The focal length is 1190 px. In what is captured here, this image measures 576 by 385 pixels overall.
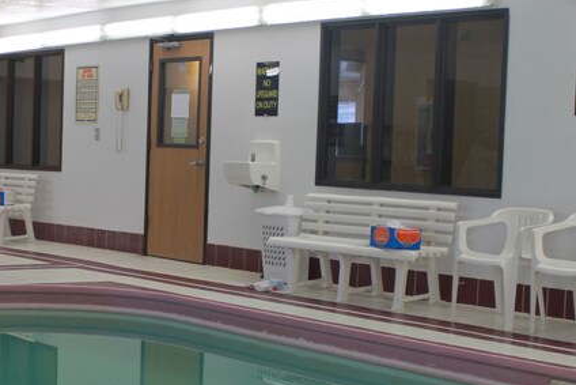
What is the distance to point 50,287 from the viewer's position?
870cm

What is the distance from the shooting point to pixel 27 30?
13547 millimetres

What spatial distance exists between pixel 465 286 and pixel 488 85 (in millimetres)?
1472

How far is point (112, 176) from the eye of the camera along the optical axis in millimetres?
12262

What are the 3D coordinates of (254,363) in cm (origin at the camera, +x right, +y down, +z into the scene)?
(-20, 105, 726)

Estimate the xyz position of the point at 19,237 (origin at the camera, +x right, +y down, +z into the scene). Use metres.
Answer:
(-3.01, 0.50, 13.16)

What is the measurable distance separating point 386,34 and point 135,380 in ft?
13.1

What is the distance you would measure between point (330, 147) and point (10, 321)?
122 inches

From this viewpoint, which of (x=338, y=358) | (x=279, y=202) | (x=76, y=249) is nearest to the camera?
(x=338, y=358)

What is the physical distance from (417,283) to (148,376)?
9.85 feet

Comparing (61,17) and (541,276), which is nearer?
(541,276)

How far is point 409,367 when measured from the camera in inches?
272

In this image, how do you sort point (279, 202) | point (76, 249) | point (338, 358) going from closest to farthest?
point (338, 358) < point (279, 202) < point (76, 249)

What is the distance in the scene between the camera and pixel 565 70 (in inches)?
324

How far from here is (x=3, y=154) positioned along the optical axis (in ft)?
46.1

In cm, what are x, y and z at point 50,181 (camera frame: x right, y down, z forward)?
(-266, -12, 1321)

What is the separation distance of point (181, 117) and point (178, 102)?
151 mm

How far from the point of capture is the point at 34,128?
13.5 m

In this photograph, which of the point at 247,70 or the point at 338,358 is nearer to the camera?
the point at 338,358

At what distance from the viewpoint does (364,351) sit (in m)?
7.21

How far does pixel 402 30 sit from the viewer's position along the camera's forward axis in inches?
371

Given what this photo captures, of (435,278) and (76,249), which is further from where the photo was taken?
(76,249)

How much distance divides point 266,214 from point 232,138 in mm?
1160
